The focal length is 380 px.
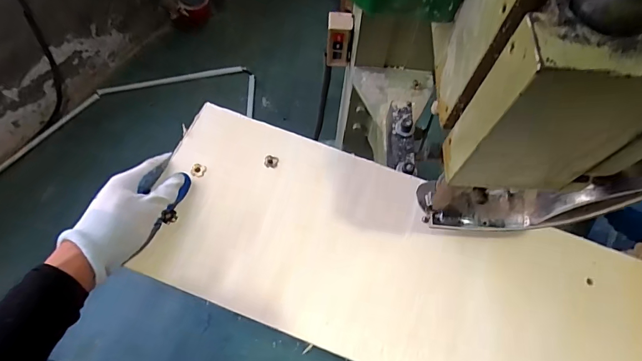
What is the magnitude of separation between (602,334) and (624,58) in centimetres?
37.5

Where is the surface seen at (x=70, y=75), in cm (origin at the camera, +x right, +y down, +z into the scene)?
(-102.8, -42.9, 159.2)

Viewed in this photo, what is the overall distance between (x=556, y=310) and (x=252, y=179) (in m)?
0.381

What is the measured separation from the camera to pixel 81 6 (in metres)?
1.517

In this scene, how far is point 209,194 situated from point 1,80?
57.82 inches

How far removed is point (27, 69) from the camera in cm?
145.6

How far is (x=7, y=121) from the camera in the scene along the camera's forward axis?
59.39 inches

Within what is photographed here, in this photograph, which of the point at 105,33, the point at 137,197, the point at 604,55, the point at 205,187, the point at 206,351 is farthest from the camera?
the point at 105,33

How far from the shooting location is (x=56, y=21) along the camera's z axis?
4.770 ft

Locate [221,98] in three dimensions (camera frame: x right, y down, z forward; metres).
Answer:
(-0.456, -0.375, 1.751)

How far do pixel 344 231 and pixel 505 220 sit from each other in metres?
0.175

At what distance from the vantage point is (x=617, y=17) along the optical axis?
0.163m

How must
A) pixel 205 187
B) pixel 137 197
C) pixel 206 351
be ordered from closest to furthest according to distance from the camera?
1. pixel 137 197
2. pixel 205 187
3. pixel 206 351

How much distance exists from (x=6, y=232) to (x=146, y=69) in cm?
87.3

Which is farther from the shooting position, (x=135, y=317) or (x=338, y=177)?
(x=135, y=317)

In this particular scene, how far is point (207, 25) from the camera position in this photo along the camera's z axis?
180.7cm

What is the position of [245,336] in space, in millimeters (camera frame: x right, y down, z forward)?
(-256, 533, 1294)

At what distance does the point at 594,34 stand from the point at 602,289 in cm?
37.4

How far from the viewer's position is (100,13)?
1.593 meters

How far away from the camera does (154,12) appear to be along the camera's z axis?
5.851ft

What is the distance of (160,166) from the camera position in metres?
0.453

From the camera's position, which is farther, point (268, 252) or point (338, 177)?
point (338, 177)
